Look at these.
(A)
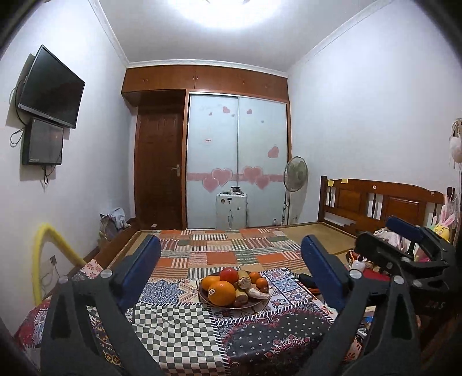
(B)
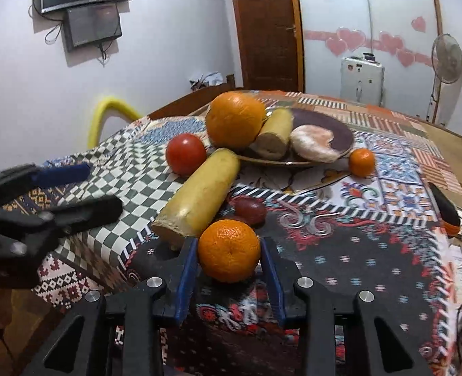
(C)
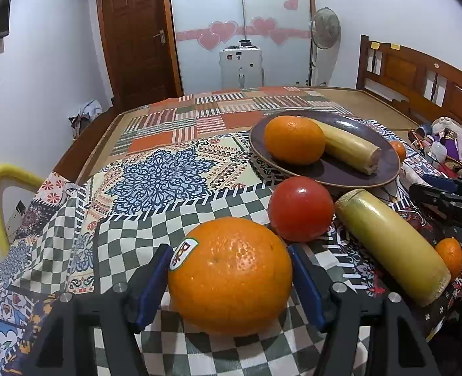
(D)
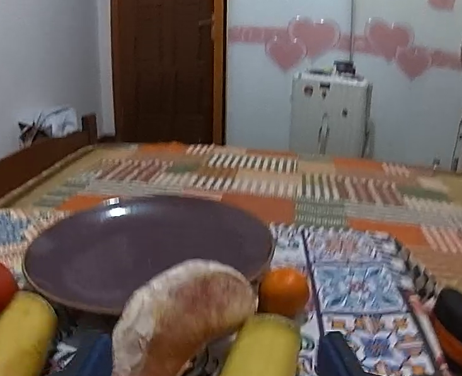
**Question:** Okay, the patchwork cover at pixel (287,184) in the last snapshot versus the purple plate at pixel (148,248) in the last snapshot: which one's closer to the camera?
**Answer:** the purple plate

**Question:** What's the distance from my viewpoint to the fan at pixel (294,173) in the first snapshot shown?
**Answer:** 2.00 metres

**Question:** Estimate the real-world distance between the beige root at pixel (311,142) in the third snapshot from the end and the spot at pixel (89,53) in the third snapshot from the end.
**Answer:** 1.44 metres

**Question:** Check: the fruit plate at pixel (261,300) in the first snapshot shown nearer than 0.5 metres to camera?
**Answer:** yes

